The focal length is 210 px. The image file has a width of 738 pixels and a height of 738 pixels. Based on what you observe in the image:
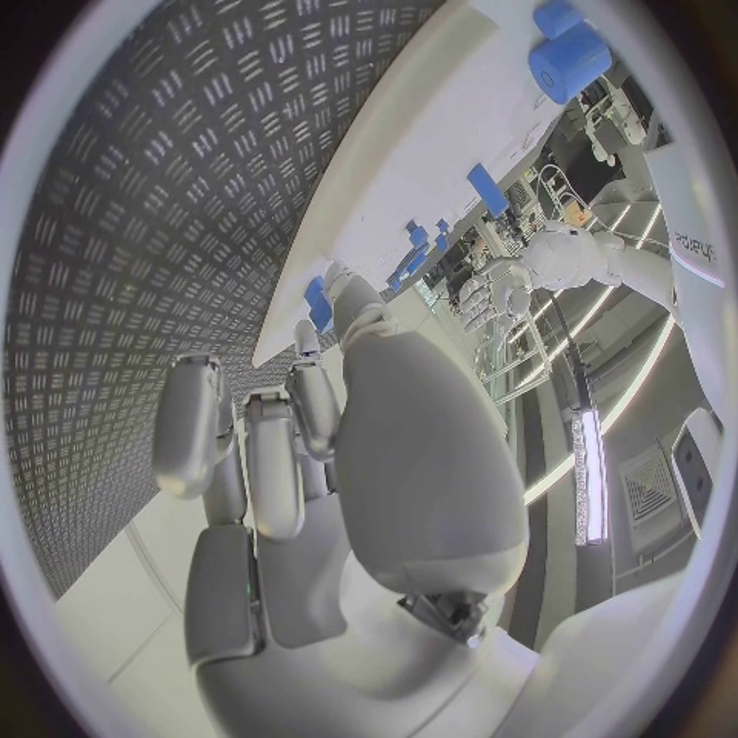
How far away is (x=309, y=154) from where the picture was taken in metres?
0.061

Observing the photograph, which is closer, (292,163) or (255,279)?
(292,163)

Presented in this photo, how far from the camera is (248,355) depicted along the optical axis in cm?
15.8

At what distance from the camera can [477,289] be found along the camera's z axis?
34.7cm

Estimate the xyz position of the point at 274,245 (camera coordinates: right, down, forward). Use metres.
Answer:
(-0.042, -0.048, 0.088)

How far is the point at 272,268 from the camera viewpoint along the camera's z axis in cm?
10.2

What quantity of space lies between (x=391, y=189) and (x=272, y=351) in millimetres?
147

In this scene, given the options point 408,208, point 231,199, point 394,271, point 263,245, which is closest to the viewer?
point 231,199

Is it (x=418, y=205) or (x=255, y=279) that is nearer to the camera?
(x=255, y=279)

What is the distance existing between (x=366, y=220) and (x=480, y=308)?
338 mm

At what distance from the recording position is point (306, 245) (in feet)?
0.311

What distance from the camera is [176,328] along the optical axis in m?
0.071

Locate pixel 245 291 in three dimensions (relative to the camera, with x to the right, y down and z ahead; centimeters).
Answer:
(-6.2, -3.3, 9.7)

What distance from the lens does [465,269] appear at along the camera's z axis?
1.858 m

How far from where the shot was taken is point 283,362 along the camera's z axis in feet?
0.827

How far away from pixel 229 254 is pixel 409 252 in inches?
9.73

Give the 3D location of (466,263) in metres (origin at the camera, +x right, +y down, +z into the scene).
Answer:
(1.031, -0.838, 1.818)

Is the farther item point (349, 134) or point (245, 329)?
point (245, 329)

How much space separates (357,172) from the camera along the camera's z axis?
6.9 centimetres

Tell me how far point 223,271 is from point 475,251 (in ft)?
7.342

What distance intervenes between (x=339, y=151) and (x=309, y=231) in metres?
0.033

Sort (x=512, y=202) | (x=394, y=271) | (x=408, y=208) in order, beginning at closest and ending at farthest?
(x=408, y=208) → (x=394, y=271) → (x=512, y=202)

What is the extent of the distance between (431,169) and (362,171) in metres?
0.051
